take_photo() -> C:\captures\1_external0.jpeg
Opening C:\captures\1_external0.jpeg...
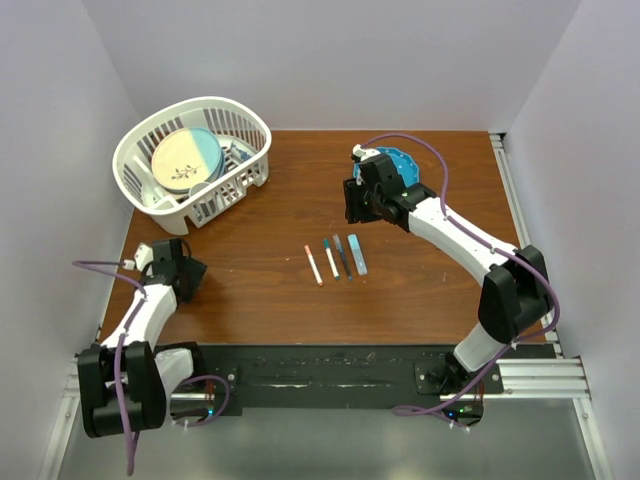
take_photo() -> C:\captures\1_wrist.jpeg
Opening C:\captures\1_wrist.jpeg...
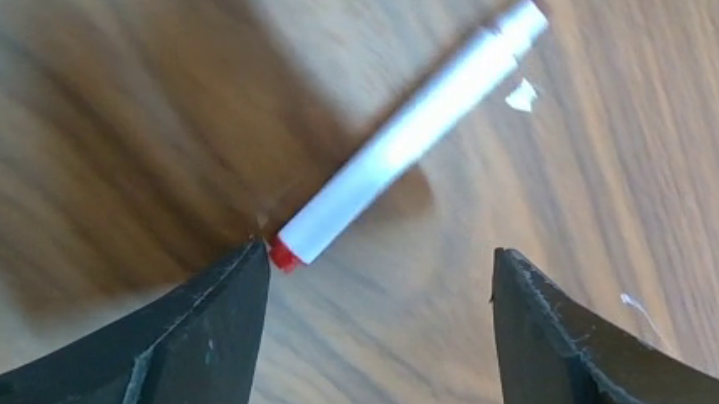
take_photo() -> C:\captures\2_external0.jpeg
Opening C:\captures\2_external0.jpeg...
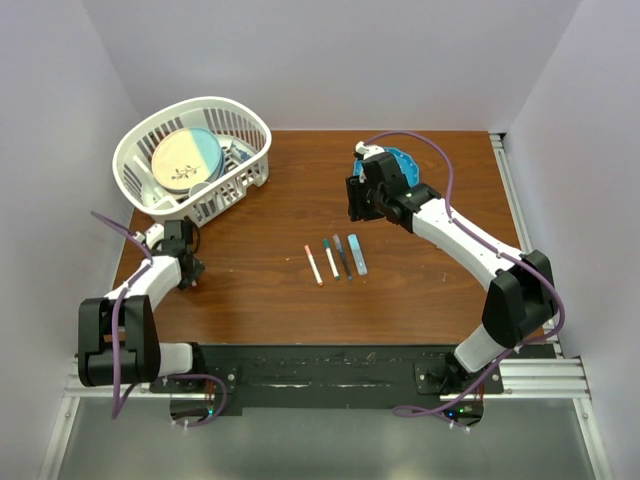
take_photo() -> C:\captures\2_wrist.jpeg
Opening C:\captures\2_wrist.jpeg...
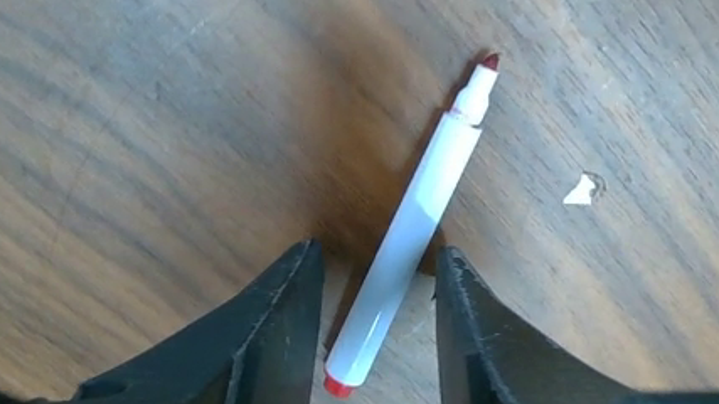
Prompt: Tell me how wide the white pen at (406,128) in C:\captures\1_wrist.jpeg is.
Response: 12 millimetres

